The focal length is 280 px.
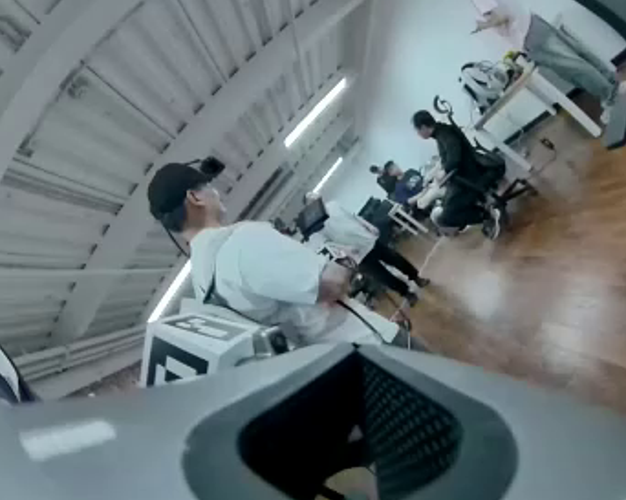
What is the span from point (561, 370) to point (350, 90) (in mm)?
4626

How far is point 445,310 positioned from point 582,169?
5.340ft

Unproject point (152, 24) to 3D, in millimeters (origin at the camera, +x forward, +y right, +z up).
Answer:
(1485, -1208, 1514)

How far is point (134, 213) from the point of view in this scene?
8.655ft

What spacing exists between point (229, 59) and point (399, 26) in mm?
2043

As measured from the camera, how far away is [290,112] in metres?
3.858

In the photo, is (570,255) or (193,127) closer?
(570,255)

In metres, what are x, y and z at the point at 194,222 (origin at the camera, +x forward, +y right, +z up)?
(0.841, -0.366, 0.079)

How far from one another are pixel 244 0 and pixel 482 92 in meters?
2.215

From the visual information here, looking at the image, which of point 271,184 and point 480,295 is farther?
point 271,184

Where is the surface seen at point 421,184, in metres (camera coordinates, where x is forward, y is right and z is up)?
(3.562, 1.507, 0.910)

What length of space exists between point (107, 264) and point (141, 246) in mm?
596

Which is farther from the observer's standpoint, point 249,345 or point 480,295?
point 480,295

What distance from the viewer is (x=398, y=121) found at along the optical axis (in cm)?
405.6

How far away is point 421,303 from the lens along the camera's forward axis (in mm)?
2867

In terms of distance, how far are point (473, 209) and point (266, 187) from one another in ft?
10.958

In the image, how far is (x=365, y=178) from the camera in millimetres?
4411

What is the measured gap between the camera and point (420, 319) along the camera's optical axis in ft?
8.672

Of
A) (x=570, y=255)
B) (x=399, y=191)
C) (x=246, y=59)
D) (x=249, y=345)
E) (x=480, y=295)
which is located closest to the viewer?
(x=249, y=345)

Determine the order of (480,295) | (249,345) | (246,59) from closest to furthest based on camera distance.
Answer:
(249,345), (480,295), (246,59)

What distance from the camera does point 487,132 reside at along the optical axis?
219.0 cm

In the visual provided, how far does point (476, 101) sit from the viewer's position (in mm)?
1908

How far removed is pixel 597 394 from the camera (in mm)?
655
